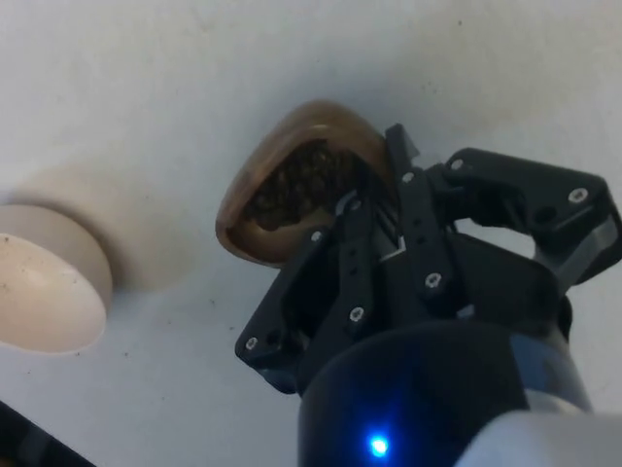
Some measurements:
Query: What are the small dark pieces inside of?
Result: The brown bowl
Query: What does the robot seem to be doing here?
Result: It seems to be gripping or reaching for the brown bowl, perhaps to move or pour its contents.
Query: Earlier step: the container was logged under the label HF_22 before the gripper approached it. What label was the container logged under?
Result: HF_22
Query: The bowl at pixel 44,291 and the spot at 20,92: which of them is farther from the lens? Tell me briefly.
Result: Probably the bowl at pixel 44,291.
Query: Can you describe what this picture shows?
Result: A black robot gripper reaches over a brown, rounded-triangular bowl holding small dark pieces, with a pale bowl to the left on a white surface.
